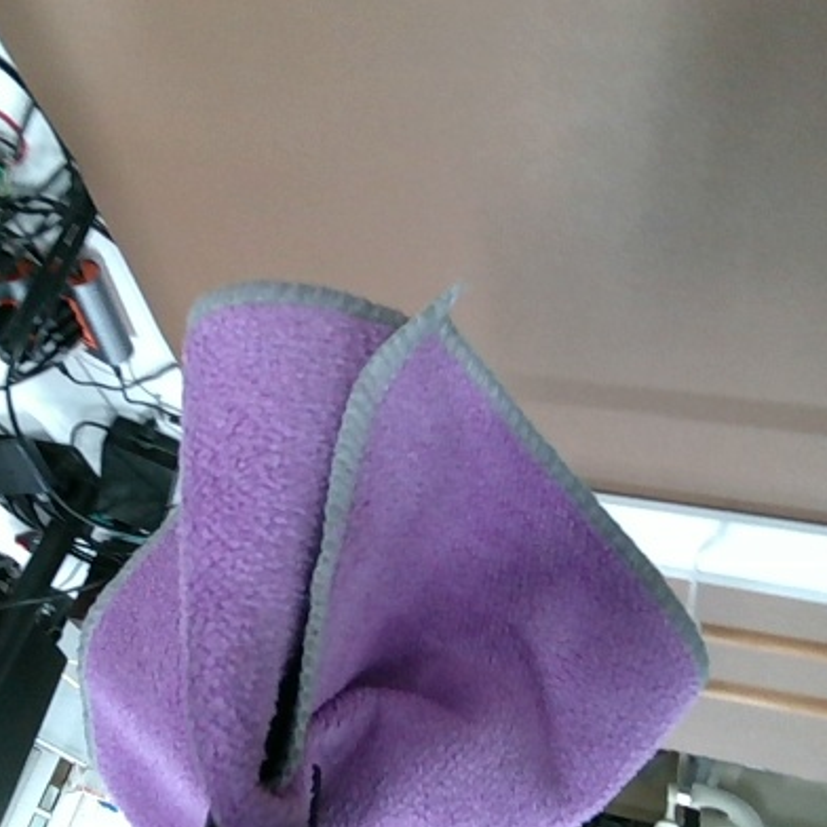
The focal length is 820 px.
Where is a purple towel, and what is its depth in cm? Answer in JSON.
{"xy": [378, 543], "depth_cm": 15.2}
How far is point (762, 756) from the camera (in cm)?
105.2
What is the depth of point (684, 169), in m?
0.423
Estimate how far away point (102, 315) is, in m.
0.689
